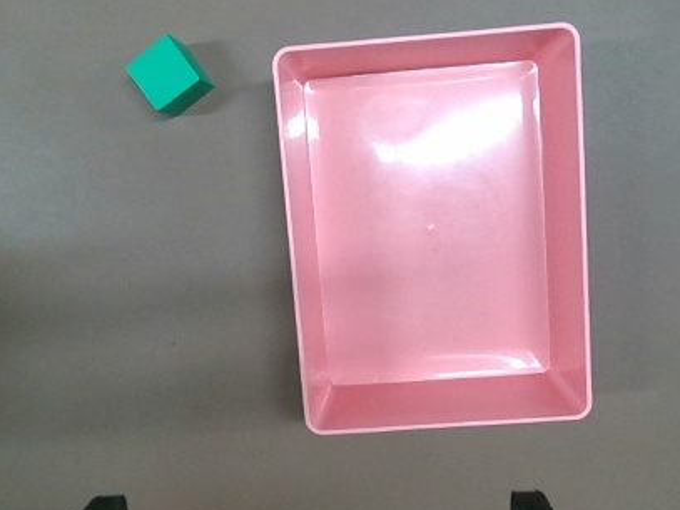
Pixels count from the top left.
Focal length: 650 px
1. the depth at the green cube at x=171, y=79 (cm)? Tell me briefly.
Estimated at 56.8 centimetres.
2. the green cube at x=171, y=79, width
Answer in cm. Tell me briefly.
Close to 5.6 centimetres.
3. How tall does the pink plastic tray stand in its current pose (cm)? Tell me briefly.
It stands 8.0 centimetres high.
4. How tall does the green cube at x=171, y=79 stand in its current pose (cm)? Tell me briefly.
It stands 4.7 centimetres high.
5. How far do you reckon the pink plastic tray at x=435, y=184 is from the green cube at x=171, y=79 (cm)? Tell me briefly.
Approximately 25.7 centimetres.
